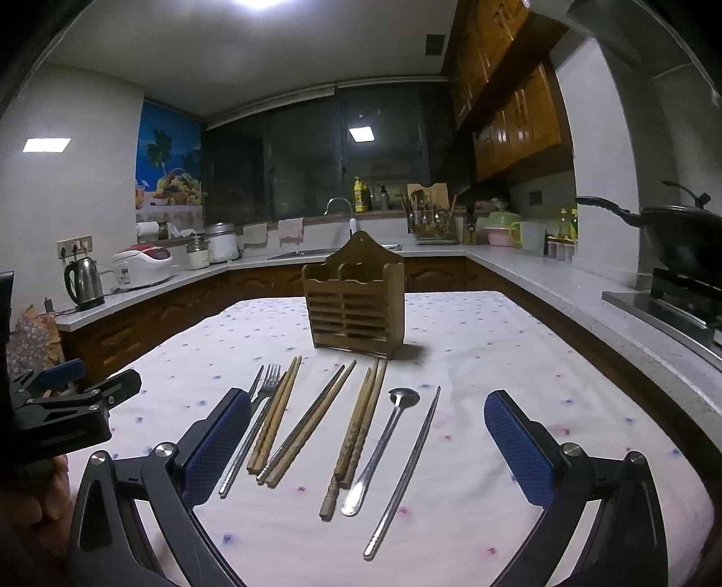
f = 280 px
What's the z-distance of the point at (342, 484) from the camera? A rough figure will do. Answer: 19cm
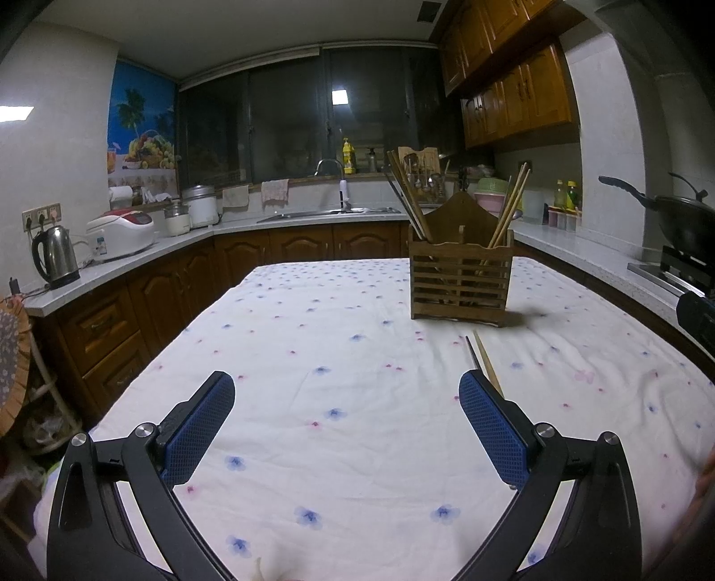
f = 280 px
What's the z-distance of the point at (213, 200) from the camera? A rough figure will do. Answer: 168cm
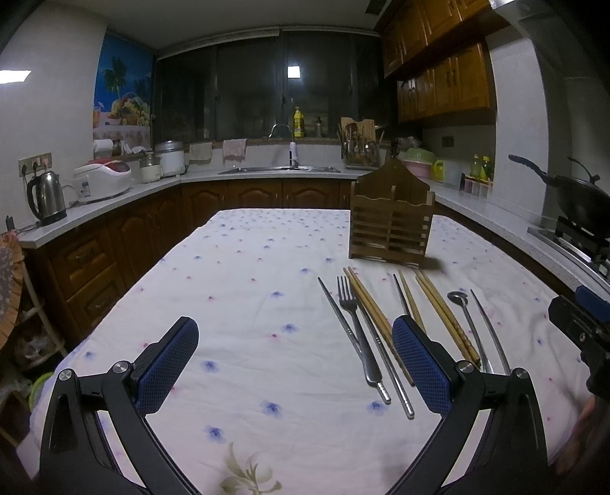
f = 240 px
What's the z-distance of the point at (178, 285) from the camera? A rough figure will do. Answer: 32cm
